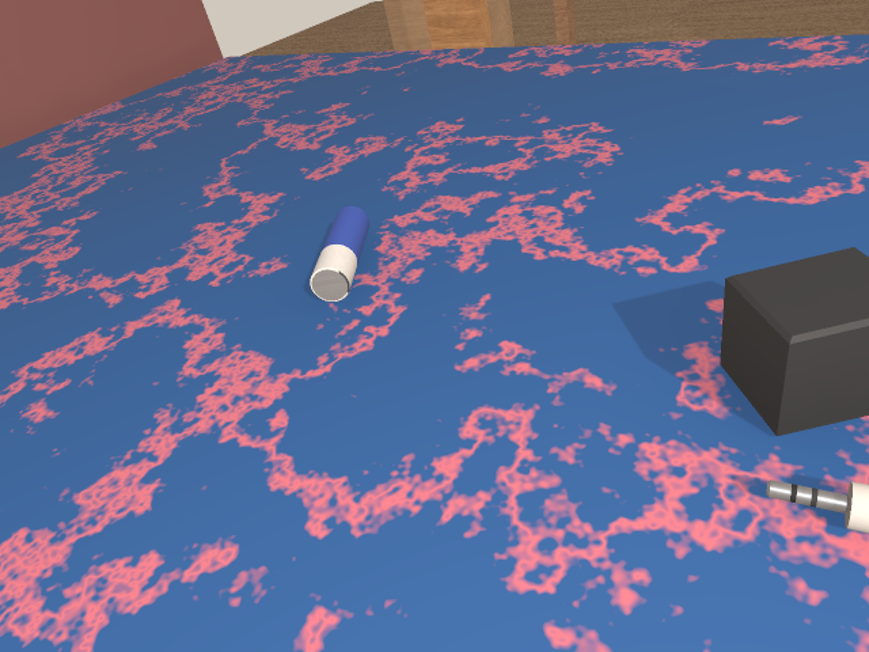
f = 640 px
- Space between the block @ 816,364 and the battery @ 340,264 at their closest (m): 0.123 meters
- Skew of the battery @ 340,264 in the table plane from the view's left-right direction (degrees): 86°
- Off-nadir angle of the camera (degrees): 55°
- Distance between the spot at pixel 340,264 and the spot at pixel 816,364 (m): 0.151 meters
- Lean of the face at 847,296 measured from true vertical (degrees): 90°
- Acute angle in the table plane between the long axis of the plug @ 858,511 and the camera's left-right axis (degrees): 27°
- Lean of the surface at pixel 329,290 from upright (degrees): 0°
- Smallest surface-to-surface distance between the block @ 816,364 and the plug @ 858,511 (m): 0.016 meters
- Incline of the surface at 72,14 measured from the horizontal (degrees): 90°
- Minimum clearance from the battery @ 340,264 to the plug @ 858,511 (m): 0.146 meters
